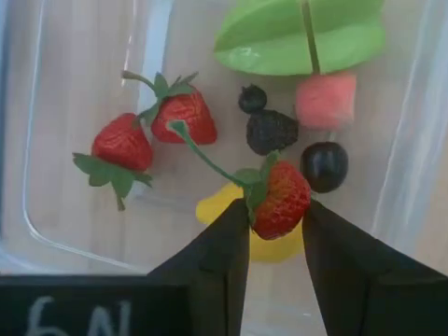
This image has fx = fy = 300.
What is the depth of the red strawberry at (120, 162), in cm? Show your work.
Physical size ~ 3.7 cm
Opposite edges: (93, 186), (147, 140)
Size in the image = sqrt((147 - 93)**2 + (186 - 140)**2) = 71 px
Depth = focal length * physical size / size in the image = 300 * 3.7 / 71 = 15.6 cm
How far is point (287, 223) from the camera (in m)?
0.10
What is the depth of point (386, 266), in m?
0.06
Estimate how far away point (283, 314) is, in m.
0.18
